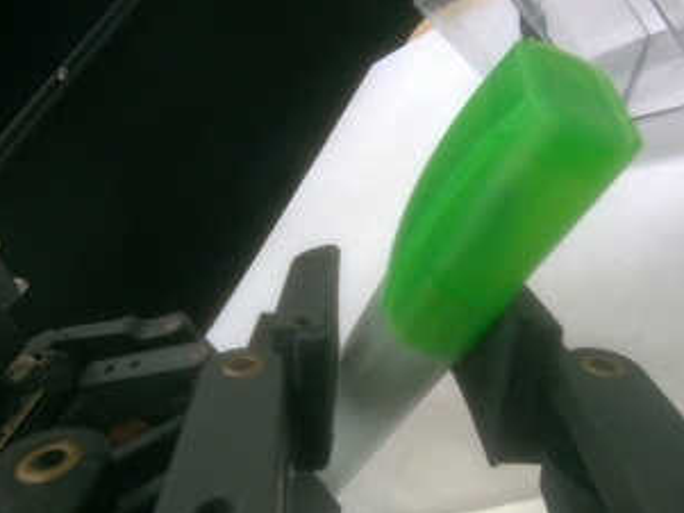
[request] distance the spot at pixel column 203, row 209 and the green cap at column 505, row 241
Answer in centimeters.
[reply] 119.7 centimeters
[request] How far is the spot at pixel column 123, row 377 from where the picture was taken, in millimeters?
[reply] 155 millimeters
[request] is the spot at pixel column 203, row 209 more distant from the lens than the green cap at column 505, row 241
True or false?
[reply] true
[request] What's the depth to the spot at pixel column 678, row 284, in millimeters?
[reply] 163 millimeters
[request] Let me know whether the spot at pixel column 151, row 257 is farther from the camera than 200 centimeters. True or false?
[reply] false
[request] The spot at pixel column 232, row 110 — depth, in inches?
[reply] 48.7 inches
